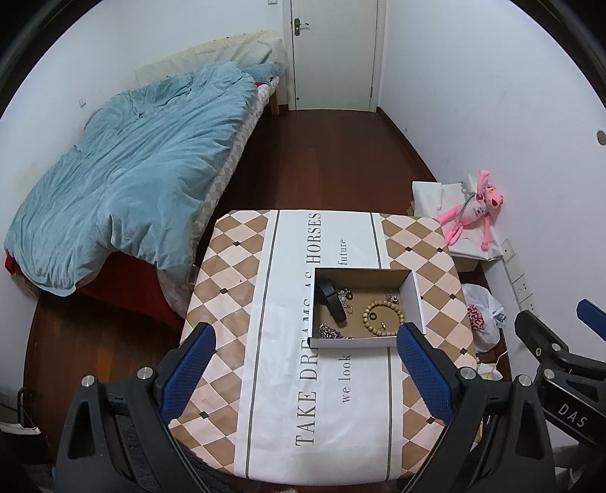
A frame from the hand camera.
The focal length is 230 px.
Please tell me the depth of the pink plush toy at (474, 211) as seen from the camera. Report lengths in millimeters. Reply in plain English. From the lens, the pink plush toy at (474, 211) is about 775 millimeters away.
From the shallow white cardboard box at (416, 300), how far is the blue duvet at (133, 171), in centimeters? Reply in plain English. The segment joining the shallow white cardboard box at (416, 300) and the blue duvet at (133, 171) has a length of 67.6 centimeters.
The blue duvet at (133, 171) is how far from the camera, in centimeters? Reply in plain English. Along the camera's viewing axis, the blue duvet at (133, 171) is 43.1 centimeters out.
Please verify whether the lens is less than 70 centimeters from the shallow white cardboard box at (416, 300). yep
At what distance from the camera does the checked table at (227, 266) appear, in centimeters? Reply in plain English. Seen from the camera, the checked table at (227, 266) lies at a depth of 47.4 centimeters.
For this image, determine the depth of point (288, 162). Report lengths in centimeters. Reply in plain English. The z-distance from the camera to point (288, 162) is 147.8 centimeters.
